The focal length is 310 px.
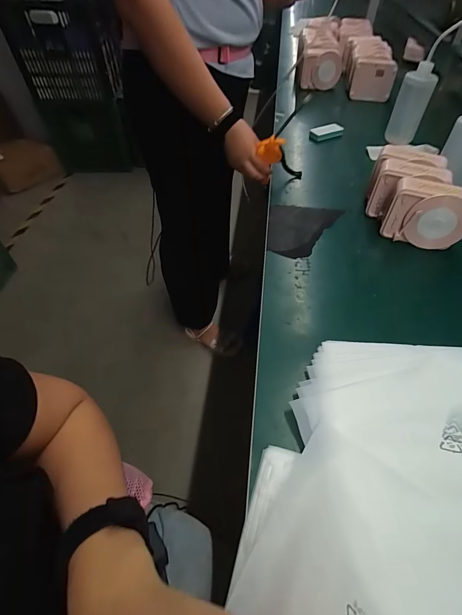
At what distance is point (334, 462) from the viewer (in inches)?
11.87

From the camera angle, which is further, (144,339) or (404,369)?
(144,339)

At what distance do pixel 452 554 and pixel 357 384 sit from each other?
0.583 feet

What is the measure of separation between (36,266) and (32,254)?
3.24 inches

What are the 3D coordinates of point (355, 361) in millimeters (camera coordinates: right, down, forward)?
(168, 75, 395)

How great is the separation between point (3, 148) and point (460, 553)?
2.550 metres

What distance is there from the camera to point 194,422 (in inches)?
41.84

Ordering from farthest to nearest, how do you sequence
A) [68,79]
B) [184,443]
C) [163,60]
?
[68,79], [184,443], [163,60]

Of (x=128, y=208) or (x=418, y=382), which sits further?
(x=128, y=208)

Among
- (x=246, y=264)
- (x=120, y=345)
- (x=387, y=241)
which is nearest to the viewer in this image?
(x=387, y=241)

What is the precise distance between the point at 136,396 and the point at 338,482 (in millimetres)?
951

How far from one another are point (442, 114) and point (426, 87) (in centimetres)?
93.7

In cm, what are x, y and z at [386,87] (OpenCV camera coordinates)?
(49.3, -68.0, 98.7)

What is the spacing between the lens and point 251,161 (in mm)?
673

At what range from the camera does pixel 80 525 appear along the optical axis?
0.209 m

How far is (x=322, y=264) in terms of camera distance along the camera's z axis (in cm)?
53.2

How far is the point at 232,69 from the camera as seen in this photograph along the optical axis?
761 mm

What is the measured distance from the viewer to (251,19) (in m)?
0.746

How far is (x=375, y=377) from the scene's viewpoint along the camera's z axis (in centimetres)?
37.4

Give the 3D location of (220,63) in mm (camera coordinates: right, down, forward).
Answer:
(-19, -540, 737)

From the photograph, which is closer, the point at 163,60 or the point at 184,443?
the point at 163,60

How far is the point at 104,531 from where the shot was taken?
0.205 metres

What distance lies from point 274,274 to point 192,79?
0.503m
